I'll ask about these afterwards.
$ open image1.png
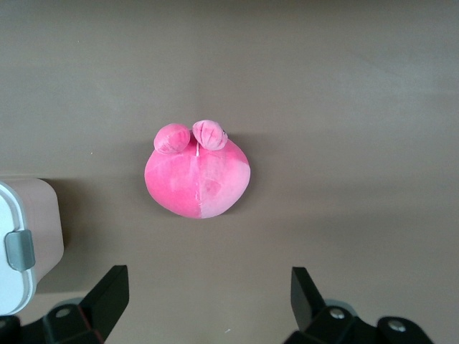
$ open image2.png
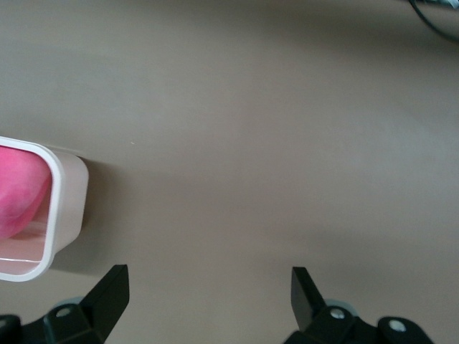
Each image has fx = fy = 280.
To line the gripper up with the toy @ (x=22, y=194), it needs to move 33.2 cm to the left.
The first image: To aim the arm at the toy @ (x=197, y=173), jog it 4.0 cm to the left and 2.7 cm up.
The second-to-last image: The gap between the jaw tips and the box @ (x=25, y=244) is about 42.1 cm.
